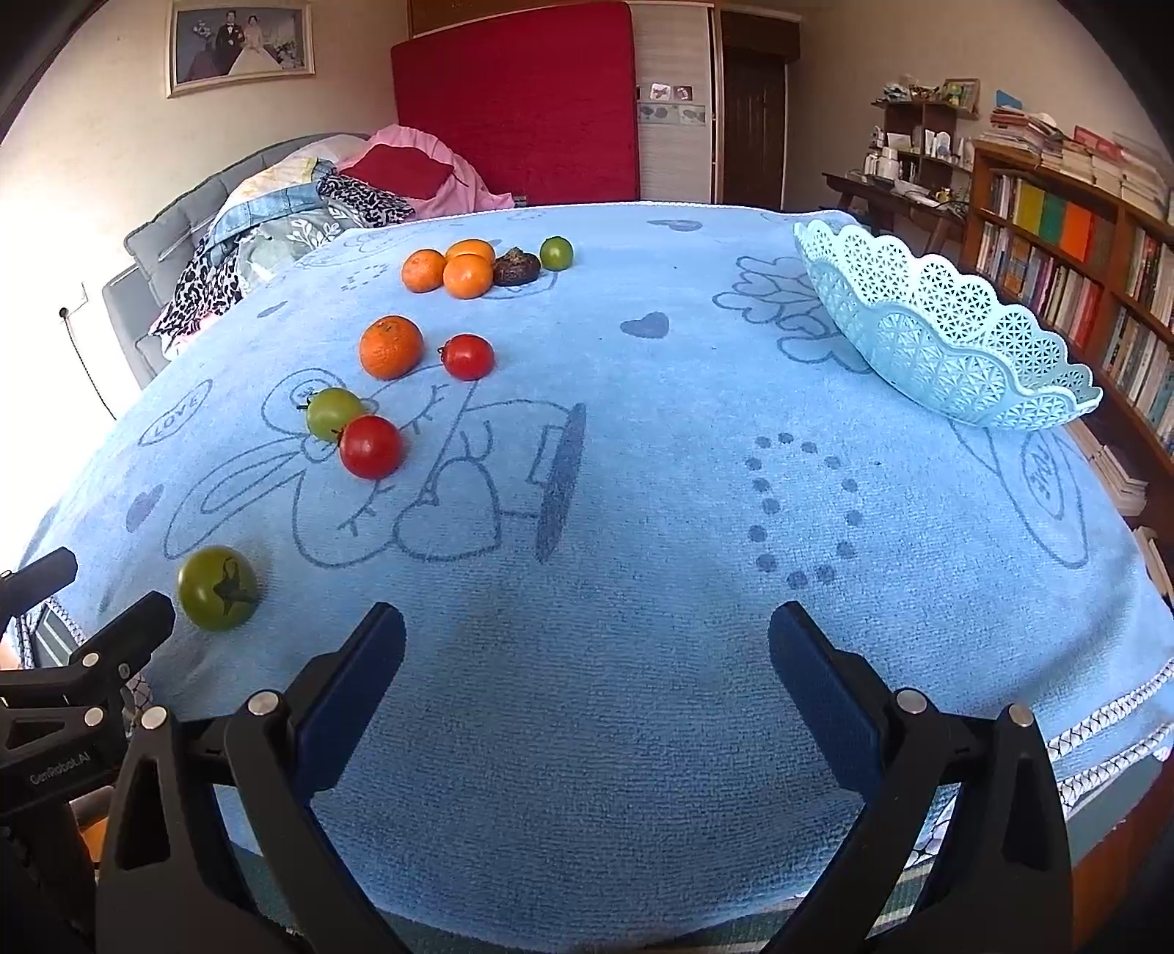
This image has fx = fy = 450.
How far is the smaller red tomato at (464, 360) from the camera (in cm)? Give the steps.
Real size ≈ 2.6 cm
Edge pixels: (451, 374), (485, 340)
Size in the image = sqrt((485 - 451)^2 + (374 - 340)^2) = 48 px
Distance = focal length * real size / size in the image = 450 * 2.6 / 48 = 24.4 cm
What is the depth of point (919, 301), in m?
0.250
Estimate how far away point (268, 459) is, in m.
0.202
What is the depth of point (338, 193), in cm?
109.3
